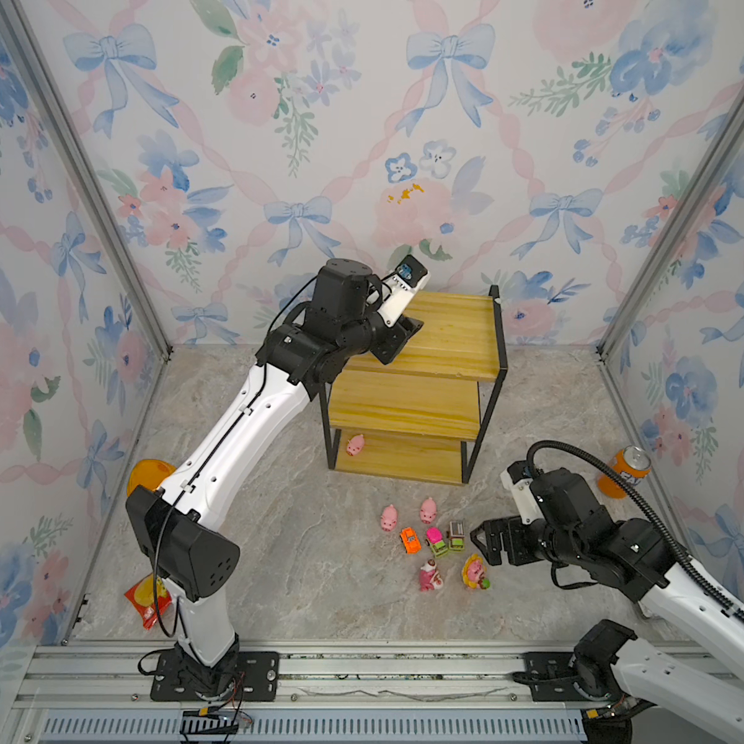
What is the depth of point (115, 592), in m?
0.843
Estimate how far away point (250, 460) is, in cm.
49.5
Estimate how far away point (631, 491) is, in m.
0.519
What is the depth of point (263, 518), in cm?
93.2
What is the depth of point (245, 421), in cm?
48.6
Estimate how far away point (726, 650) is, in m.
0.462
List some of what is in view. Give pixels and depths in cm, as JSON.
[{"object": "pink figure toy", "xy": [430, 580], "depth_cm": 81.7}, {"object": "pink yellow doll toy", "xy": [474, 572], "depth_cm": 81.7}, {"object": "orange toy car", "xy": [411, 544], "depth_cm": 87.7}, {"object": "green pink toy truck", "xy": [433, 535], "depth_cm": 87.8}, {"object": "pink pig toy on shelf", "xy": [353, 447], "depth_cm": 99.7}]
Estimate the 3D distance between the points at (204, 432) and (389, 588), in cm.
53.7
